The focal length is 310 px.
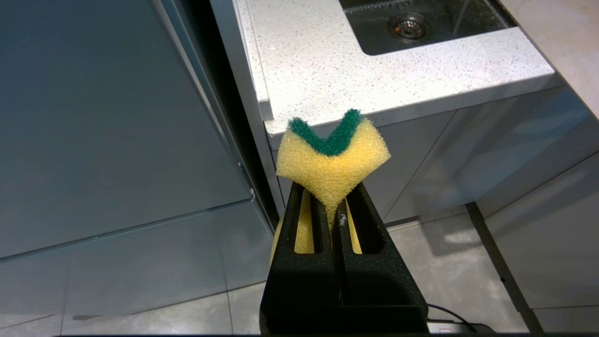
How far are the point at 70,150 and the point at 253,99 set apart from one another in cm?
19.3

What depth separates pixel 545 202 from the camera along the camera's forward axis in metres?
0.837

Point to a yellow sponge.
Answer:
[332,161]

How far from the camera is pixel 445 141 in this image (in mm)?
563

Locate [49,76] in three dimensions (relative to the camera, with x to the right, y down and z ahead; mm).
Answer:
(-185, -72, 221)

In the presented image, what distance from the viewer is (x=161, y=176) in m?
0.362

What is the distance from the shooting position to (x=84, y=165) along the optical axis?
1.030ft

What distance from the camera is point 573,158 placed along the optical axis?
72.3cm

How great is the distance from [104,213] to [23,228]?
99 mm

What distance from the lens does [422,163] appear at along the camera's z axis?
637 millimetres

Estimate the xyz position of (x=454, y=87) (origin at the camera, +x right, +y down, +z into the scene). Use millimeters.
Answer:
(214, -124, 430)

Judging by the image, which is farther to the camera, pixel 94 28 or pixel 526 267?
pixel 526 267

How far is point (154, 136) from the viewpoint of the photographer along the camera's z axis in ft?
0.990

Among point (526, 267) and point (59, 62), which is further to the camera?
point (526, 267)

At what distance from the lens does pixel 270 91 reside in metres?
0.437

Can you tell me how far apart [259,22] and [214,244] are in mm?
424

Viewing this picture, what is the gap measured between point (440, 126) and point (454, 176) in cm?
29.6

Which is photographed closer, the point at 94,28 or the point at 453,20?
the point at 94,28
